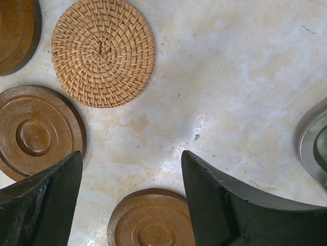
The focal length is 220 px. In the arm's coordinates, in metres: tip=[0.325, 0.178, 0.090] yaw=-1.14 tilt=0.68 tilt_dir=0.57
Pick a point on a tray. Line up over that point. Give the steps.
Tray: at (324, 133)
Going straight down, the gripper lands at: (141, 131)
Error right in the image ≈ 0.167 m
Error up in the image ≈ 0.005 m
Image right, in the arm's axes = (cos(yaw), sin(yaw)) = (cos(-1.14), sin(-1.14)) = (0.418, -0.909)
Image up, in the arm's axes = (-sin(yaw), cos(yaw)) = (0.909, 0.418)
Move = error right × image right + error up × image up = 0.167 × (0.418, -0.909) + 0.005 × (0.909, 0.418) = (0.074, -0.150) m
Target = tip + move = (0.325, 0.178) + (0.074, -0.150) = (0.399, 0.028) m
Length of the move = √(0.074² + (-0.150)²) = 0.167 m
Lined up to begin with (within 0.02 m)? 0.167 ≥ 0.02, so no
